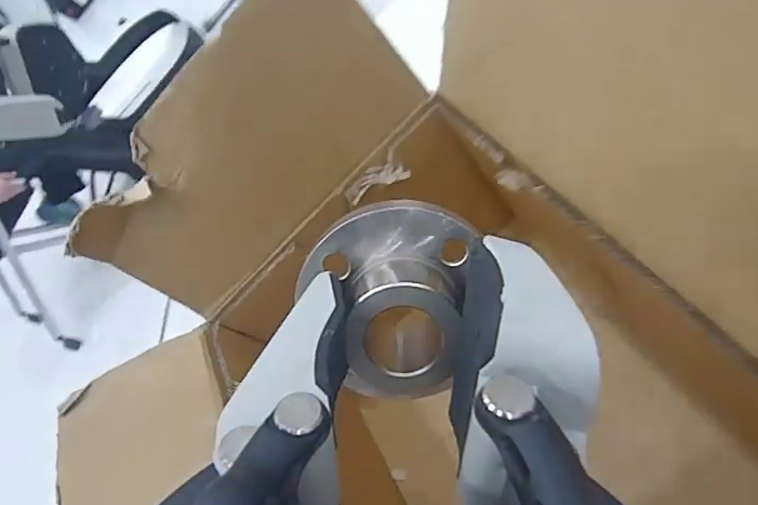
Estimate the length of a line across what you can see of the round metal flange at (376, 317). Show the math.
Actual span ≈ 4.8 cm
Opposite edges: (362, 392), (399, 201)
Apparent span = √((399 − 362)² + (392 − 201)²) = 195 px
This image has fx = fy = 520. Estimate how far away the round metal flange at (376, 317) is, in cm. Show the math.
Depth = focal length × actual span ÷ apparent span = 520 × 4.8 ÷ 195 = 12.8 cm
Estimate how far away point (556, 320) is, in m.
0.10
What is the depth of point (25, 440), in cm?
205.8
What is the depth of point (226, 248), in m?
0.35
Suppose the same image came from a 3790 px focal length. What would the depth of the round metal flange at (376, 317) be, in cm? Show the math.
Depth = focal length × actual span ÷ apparent span = 3790 × 4.8 ÷ 195 = 93.3 cm
